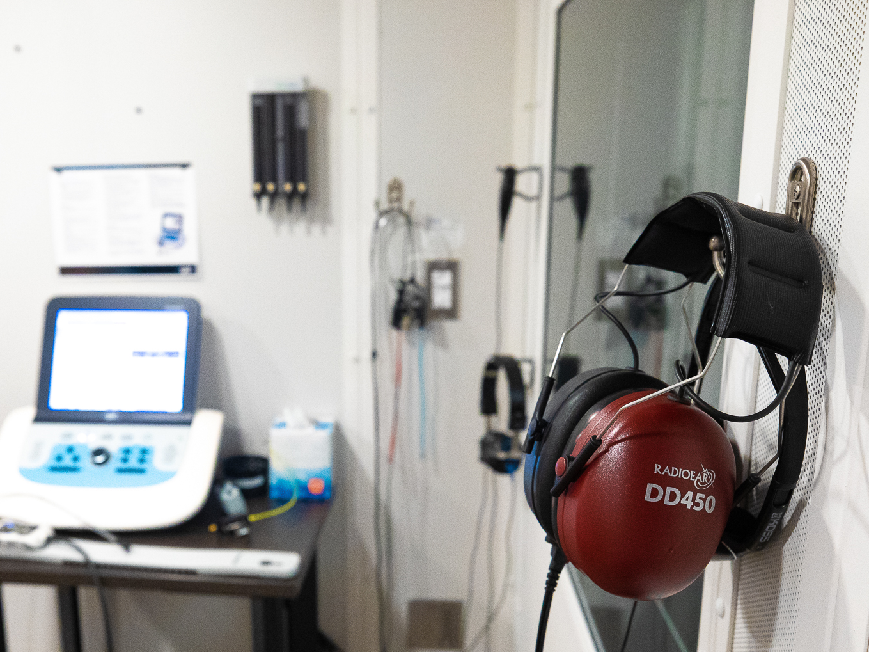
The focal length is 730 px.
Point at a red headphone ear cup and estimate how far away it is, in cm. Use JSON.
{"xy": [649, 498], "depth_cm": 35.7}
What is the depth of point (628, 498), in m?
0.359
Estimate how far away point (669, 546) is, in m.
0.359
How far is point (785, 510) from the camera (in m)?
0.375
